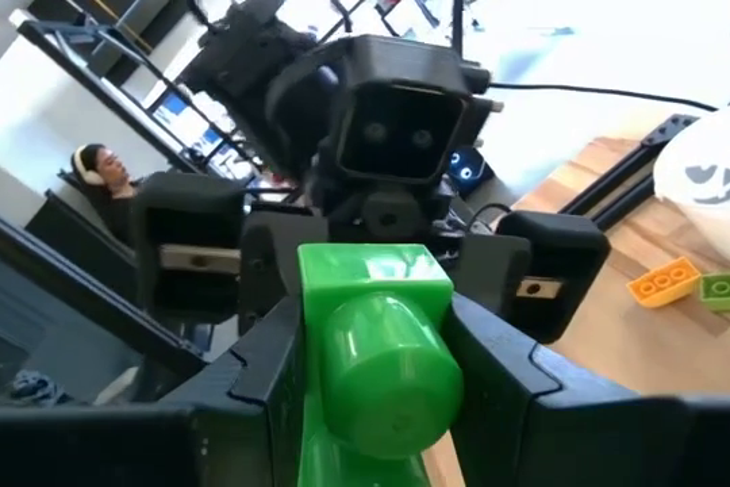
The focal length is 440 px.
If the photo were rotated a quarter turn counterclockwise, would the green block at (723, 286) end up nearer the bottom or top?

Top.

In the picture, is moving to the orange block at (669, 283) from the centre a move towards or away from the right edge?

Towards.

